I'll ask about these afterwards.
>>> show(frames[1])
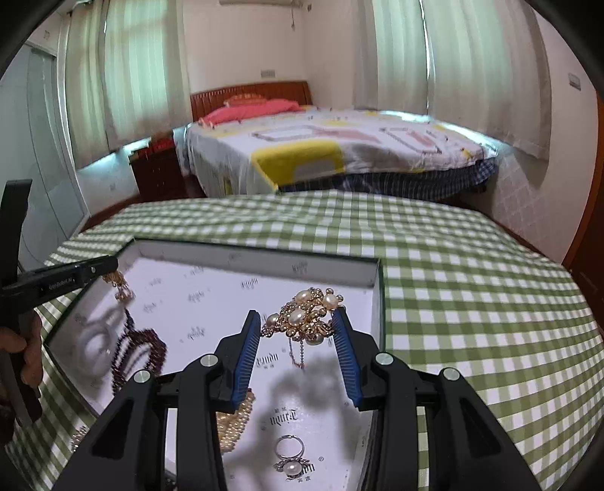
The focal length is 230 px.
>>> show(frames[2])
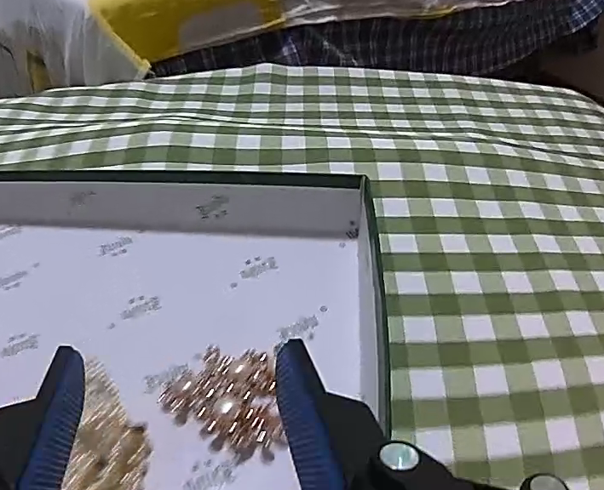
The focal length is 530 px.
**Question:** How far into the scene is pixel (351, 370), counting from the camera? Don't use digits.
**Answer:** twenty centimetres

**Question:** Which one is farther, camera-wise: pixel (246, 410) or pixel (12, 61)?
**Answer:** pixel (12, 61)

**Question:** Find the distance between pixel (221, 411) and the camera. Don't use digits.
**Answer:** nineteen centimetres

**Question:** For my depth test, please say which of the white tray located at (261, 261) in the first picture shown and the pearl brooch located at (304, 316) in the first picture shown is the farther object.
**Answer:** the white tray

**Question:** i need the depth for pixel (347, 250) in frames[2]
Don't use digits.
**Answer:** twenty-six centimetres

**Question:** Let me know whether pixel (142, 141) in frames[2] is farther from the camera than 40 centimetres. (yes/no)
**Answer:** no

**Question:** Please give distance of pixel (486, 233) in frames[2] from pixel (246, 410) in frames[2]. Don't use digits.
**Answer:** sixteen centimetres

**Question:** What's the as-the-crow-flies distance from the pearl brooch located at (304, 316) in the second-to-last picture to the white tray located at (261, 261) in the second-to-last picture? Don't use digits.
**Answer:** twelve centimetres

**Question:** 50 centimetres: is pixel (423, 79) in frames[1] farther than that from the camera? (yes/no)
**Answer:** yes

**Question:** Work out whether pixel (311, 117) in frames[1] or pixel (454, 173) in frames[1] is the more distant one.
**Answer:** pixel (311, 117) in frames[1]

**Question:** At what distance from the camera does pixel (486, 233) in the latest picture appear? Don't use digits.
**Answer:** twenty-seven centimetres

